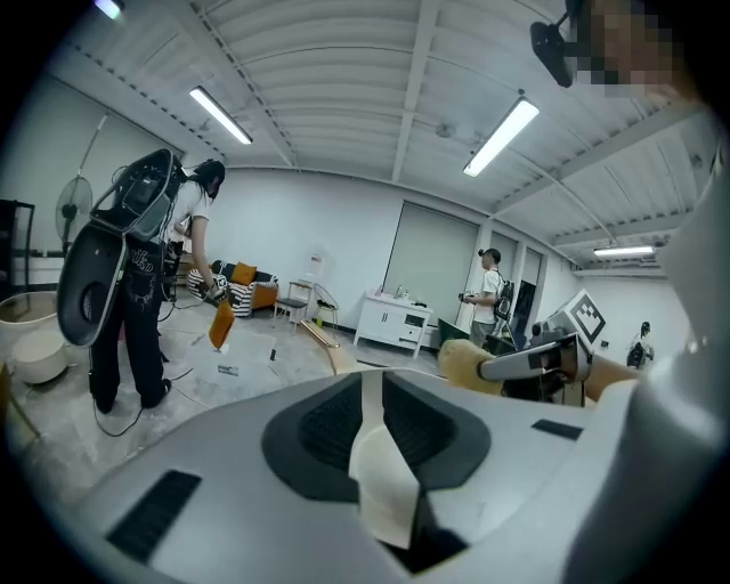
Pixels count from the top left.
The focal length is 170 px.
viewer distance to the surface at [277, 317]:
2.64 metres
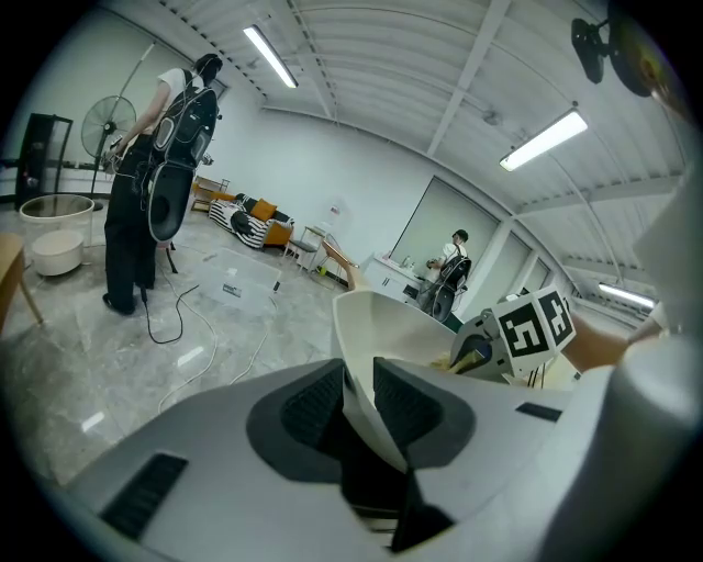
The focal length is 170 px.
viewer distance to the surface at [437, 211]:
2.64 metres
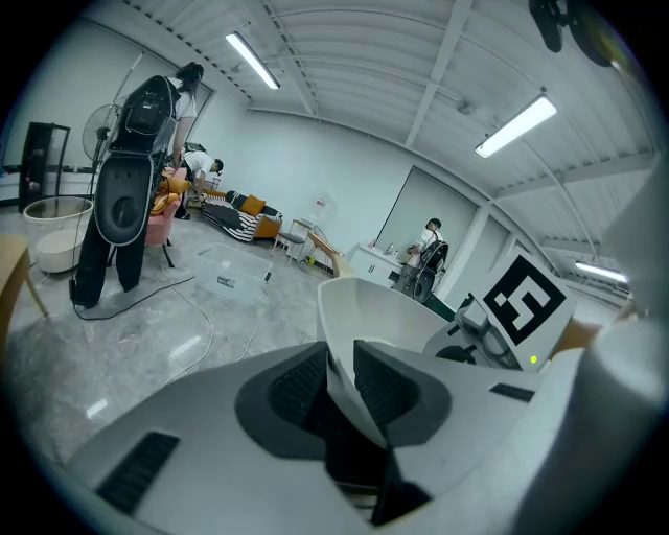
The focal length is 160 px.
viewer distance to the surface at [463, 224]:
2.55 metres
